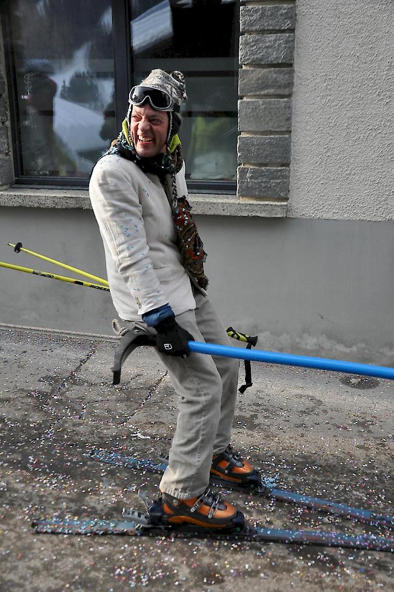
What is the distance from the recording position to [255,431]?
3.62m

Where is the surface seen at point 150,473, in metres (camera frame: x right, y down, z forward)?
(-0.26, 0.99, 3.14)

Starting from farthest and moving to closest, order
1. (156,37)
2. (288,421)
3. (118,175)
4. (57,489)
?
(156,37), (288,421), (57,489), (118,175)

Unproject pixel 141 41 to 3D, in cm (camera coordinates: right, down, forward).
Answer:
(-46, -213, 470)

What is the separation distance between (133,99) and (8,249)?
10.1ft

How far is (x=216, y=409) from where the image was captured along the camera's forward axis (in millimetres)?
2617

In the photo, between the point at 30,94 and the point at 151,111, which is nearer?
the point at 151,111

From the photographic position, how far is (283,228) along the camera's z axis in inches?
175

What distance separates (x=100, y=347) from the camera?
4.95m

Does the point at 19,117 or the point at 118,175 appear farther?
the point at 19,117

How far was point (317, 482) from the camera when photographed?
3.09 m

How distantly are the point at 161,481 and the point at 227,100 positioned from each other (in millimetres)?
3210

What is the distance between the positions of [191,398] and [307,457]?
3.68 feet

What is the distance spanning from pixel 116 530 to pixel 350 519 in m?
1.15

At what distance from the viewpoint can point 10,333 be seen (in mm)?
5223

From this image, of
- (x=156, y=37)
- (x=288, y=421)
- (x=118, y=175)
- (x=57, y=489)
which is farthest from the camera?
(x=156, y=37)

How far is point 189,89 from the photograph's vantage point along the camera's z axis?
4.74m

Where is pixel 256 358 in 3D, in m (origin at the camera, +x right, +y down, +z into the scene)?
(0.26, 0.27, 2.44)

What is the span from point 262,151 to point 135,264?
222cm

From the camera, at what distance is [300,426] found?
3699 millimetres

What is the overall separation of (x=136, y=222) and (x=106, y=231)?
0.14 meters

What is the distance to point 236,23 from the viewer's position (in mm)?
4434
